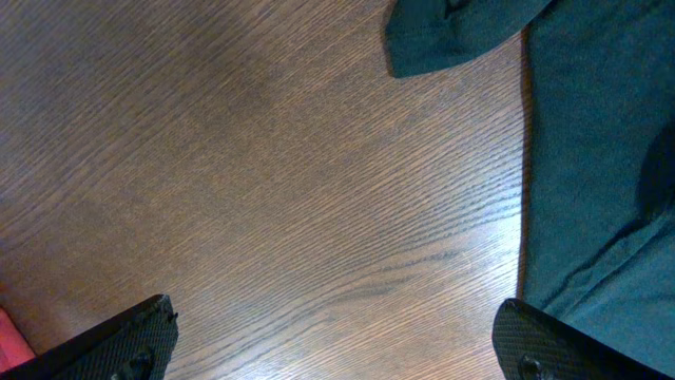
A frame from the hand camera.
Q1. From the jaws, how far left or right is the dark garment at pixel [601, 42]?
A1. Roughly 5.6 in right for the dark garment at pixel [601, 42].

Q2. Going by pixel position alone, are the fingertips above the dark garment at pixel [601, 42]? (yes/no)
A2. No.

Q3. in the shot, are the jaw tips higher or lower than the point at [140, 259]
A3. In the shot, the jaw tips appear lower than the point at [140, 259].

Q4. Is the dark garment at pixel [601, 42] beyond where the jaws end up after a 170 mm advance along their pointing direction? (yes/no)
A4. no

